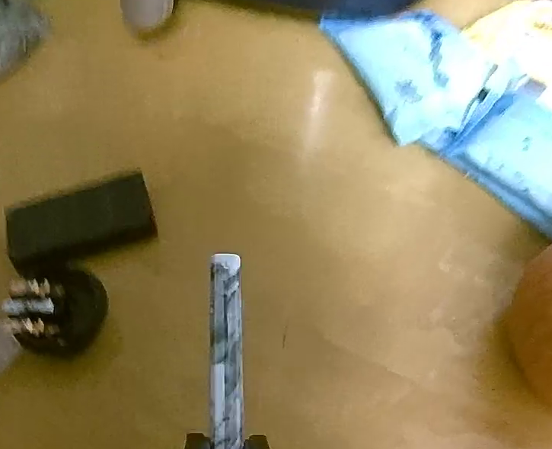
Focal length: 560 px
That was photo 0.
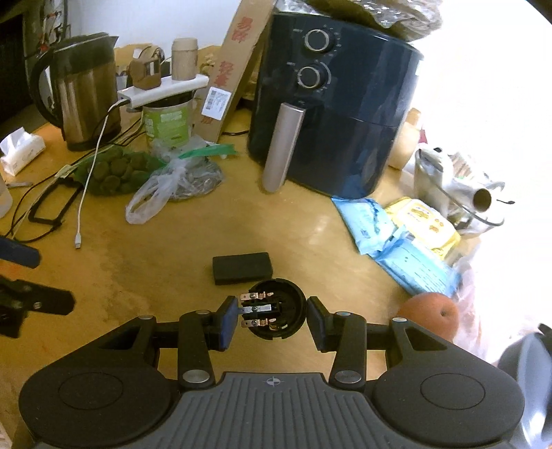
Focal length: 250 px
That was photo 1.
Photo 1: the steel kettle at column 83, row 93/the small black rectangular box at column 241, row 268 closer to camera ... the small black rectangular box
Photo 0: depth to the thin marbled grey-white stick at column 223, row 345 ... 13.8 cm
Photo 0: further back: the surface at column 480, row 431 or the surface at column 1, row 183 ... the surface at column 1, row 183
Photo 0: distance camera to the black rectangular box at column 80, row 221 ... 24.5 cm
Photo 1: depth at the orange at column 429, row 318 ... 23.3 cm
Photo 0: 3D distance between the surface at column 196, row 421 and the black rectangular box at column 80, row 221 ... 10.3 cm
